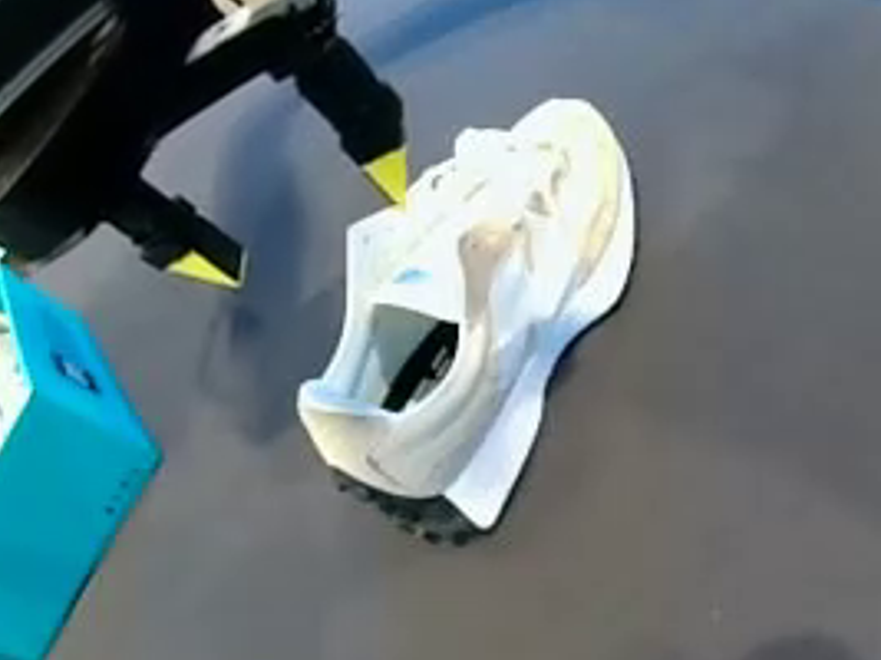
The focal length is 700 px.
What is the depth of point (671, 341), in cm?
38.8
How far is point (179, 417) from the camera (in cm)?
55.0
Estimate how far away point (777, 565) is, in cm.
31.6
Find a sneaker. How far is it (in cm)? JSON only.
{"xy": [476, 301], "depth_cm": 33.0}
